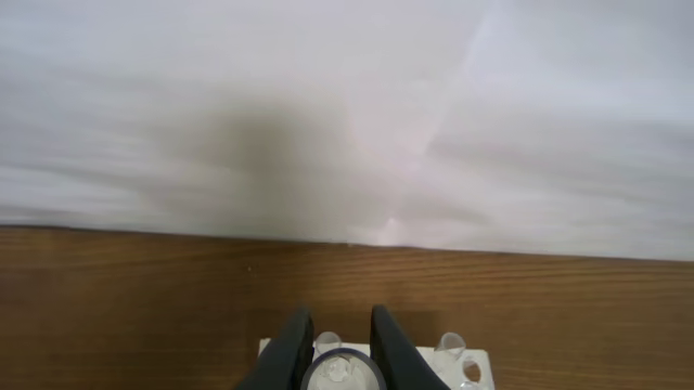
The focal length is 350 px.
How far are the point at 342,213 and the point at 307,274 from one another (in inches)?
3.12

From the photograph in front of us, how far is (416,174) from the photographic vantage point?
0.332 m

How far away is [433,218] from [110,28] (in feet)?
1.069

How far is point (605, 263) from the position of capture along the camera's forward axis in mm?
463

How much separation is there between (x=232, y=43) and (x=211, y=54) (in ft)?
0.054

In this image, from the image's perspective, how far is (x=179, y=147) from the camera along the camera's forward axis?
293 millimetres

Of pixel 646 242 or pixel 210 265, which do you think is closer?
pixel 210 265

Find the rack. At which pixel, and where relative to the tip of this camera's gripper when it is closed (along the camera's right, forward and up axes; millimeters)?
(467, 366), offset (102, 182, -101)

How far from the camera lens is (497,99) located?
0.861 feet

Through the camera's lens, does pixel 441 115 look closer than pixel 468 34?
No

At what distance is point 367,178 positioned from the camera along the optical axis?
334 millimetres

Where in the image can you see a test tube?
[338, 372]

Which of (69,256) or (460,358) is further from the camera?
(69,256)

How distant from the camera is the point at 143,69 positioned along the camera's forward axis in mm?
233

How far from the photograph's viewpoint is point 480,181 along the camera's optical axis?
343mm

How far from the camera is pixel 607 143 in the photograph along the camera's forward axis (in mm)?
307

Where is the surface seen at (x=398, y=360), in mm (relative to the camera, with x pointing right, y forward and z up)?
(11, 66, -31)

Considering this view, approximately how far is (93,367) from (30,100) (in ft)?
0.762

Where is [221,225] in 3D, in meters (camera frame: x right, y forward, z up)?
(-0.131, 0.391, -0.033)
